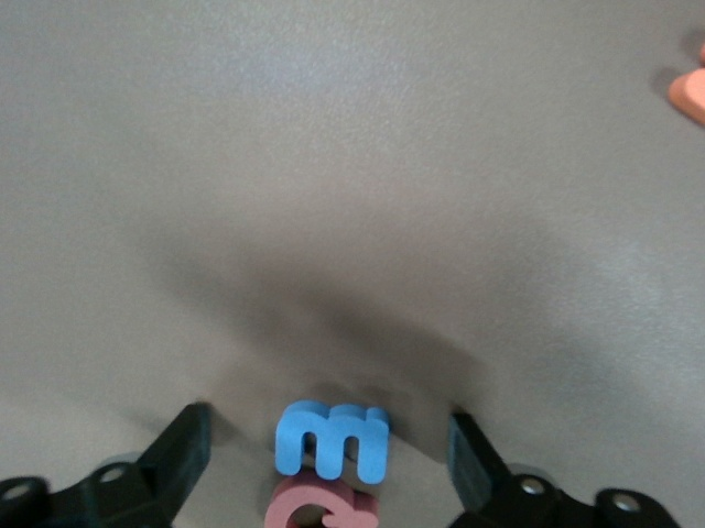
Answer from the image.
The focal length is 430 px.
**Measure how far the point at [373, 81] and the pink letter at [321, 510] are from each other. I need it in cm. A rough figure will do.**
~14 centimeters

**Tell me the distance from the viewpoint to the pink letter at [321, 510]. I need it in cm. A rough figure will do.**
~15 centimeters

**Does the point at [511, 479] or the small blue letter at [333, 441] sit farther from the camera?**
The small blue letter at [333, 441]

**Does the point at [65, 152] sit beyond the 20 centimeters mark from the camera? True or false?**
False

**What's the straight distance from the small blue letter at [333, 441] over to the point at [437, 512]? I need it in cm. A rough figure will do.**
~5 centimeters

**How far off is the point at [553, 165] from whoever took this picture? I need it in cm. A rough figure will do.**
~12 centimeters

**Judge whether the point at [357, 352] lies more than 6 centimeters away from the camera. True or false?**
True

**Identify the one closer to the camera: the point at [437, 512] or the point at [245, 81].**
The point at [245, 81]

